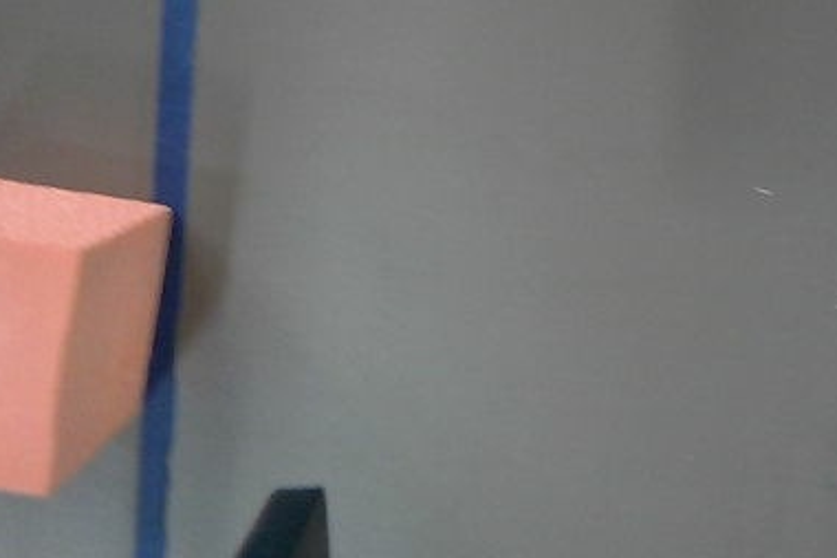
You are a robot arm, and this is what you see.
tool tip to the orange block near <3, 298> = 0.165 metres
